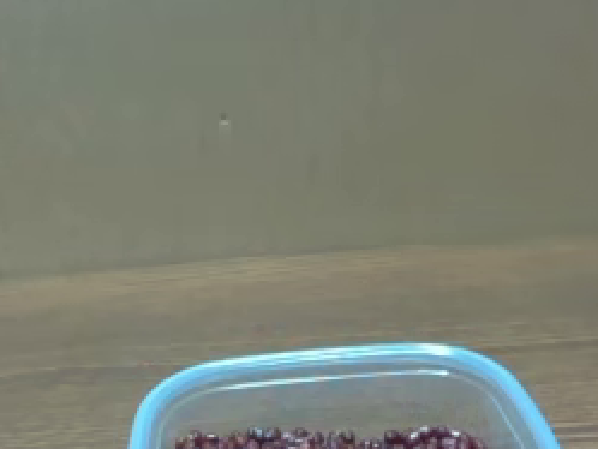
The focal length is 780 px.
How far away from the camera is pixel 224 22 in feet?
1.884

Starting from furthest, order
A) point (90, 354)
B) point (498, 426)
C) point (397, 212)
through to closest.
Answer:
point (397, 212) → point (90, 354) → point (498, 426)

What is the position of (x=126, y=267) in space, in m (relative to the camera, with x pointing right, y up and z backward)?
(-0.141, -0.036, -0.626)

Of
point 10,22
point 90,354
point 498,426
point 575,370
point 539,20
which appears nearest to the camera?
point 498,426

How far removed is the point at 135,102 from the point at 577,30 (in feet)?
1.087

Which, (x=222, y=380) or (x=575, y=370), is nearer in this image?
(x=222, y=380)

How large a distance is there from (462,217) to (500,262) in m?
0.059

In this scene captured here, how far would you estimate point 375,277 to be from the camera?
0.589 meters

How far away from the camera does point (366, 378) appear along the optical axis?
349 mm

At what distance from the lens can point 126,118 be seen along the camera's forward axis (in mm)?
591

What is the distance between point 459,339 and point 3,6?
1.283 ft

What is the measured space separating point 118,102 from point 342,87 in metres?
0.168

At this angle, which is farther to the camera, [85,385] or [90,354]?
[90,354]

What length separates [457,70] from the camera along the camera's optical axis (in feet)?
1.981

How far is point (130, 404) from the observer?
443mm

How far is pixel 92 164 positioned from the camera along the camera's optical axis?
1.966ft

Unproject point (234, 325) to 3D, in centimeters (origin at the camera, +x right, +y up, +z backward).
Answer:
(-4.5, -6.9, -52.6)

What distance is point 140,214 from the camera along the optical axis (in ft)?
2.022

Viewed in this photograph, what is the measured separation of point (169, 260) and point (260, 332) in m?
0.146

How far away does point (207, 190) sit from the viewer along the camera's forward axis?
2.017ft

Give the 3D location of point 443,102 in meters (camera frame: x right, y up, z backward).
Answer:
(0.108, 0.092, -0.611)

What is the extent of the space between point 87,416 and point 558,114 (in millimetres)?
420

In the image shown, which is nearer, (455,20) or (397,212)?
(455,20)
